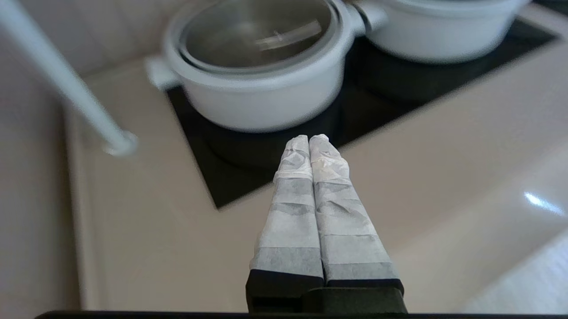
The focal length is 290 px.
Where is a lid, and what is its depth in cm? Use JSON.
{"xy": [249, 36], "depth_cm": 63.7}
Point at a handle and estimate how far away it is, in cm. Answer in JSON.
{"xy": [369, 18], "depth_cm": 55.0}
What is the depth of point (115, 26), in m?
0.603
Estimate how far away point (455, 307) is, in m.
0.349
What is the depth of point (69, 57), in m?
0.591
